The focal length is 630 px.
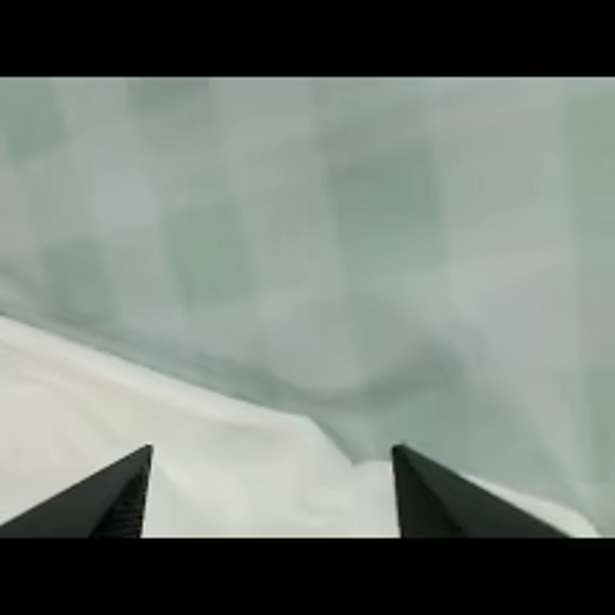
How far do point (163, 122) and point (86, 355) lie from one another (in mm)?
131

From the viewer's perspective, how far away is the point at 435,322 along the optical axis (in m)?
0.232

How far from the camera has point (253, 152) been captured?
0.809 ft

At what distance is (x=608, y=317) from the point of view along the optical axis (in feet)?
0.668

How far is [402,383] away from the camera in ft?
0.804

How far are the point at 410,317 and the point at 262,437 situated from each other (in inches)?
3.67

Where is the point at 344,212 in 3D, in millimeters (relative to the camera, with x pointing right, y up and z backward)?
(29, 49, -237)

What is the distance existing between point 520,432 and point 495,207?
3.21 inches

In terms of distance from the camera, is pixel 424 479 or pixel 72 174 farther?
pixel 72 174

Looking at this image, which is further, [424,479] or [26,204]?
[26,204]

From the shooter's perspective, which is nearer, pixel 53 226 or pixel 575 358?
pixel 575 358

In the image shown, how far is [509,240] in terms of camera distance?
212mm

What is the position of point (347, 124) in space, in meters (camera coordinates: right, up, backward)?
(0.029, 0.077, -0.225)

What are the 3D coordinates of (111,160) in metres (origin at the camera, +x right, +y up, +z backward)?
(-0.070, 0.081, -0.281)

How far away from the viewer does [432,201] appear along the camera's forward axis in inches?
8.68

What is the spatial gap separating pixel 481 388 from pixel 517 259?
49 mm

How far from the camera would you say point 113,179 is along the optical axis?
0.930 ft

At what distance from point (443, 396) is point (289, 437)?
74 mm

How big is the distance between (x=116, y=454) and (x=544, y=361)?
22.1cm

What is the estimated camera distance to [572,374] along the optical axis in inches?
8.40

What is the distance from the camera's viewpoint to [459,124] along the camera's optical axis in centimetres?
20.9
